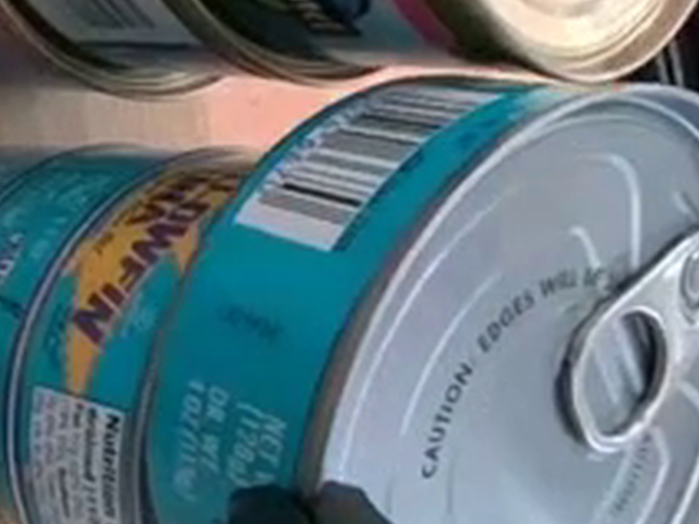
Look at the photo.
How far away from the viewer does the top teal tin seen at (516, 341) sit, in metres? Roughly is fine. 0.12 m from the camera.
distance from camera to the point at (433, 219), in metres? Roughly is fine. Roughly 0.11 m.
Taking the point at (387, 403) as the closer one, how much farther is the point at (74, 367), in metres? Roughly is fine. Roughly 0.03 m farther from the camera.
